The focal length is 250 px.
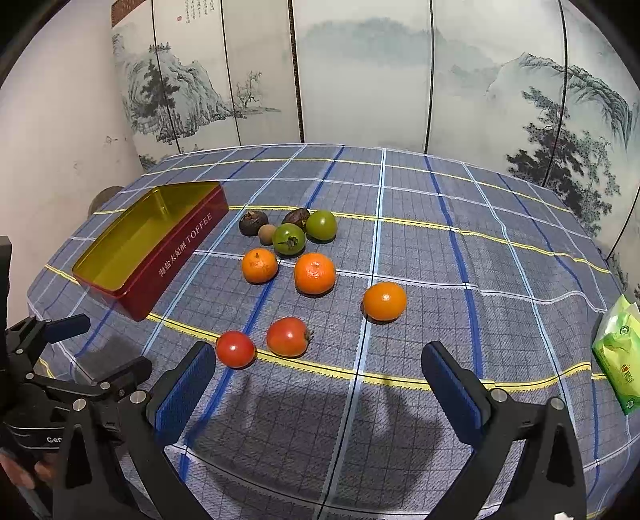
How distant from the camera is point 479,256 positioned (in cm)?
26.3

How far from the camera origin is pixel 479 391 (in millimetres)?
63

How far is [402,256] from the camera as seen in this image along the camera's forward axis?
0.272m

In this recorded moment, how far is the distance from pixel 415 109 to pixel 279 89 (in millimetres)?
554

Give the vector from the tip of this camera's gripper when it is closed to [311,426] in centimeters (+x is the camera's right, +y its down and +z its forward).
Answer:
(-0.5, 7.6, 2.4)

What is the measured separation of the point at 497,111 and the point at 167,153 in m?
1.845

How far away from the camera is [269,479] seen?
0.123 m

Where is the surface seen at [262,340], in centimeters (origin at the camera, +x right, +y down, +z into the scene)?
(-4.8, 6.0, 20.7)

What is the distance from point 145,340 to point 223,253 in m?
0.146

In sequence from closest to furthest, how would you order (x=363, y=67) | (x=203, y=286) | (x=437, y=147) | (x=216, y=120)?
(x=203, y=286) < (x=363, y=67) < (x=437, y=147) < (x=216, y=120)

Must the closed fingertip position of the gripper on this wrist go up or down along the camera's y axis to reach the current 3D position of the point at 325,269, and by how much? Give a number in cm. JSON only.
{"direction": "up", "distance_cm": 3.9}

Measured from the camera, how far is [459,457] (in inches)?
4.70

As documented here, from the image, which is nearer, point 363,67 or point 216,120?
point 363,67

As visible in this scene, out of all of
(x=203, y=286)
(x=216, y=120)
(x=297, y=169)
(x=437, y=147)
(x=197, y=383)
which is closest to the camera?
(x=197, y=383)

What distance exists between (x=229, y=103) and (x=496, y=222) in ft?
4.299

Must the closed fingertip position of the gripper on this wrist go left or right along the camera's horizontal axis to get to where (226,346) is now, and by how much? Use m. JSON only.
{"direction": "left", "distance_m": 0.072}

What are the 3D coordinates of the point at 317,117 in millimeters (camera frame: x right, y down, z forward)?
(-1, -601, 822)

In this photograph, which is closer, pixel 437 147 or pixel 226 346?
pixel 226 346

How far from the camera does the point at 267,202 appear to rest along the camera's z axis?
1.237 ft

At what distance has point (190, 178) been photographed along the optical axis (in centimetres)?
50.8

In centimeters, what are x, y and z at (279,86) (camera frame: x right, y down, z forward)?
(-15.5, -76.4, 79.5)

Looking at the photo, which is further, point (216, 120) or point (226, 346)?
point (216, 120)

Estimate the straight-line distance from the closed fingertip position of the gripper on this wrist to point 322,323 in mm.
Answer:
88

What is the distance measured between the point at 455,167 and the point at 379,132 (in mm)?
441

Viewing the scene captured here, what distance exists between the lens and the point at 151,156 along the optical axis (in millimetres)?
1357

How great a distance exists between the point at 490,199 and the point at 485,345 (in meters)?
0.330

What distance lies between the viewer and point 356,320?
0.712 ft
